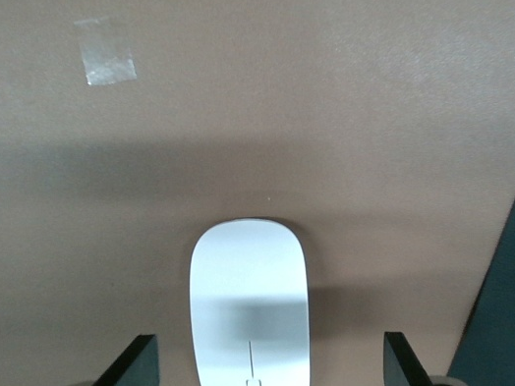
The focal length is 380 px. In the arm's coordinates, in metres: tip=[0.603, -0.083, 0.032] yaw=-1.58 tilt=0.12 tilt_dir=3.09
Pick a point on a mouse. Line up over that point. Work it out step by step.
Mouse: at (249, 296)
Going straight down, the gripper lands at: (275, 315)
Gap right in the image ≈ -0.013 m
Gap up in the image ≈ 0.010 m
Image right, in the arm's axes = (cos(yaw), sin(yaw)) = (cos(-1.58), sin(-1.58)) = (-0.009, -1.000)
Image up, in the arm's axes = (-sin(yaw), cos(yaw)) = (1.000, -0.009)
Move = gap right × image right + gap up × image up = -0.013 × (-0.009, -1.000) + 0.010 × (1.000, -0.009) = (0.010, 0.013) m
New position = tip + move = (0.603, -0.083) + (0.010, 0.013) = (0.613, -0.070) m
Distance to move = √(0.010² + 0.013²) = 0.016 m
Lined up before moving (within 0.02 m)? 0.016 < 0.02, so yes
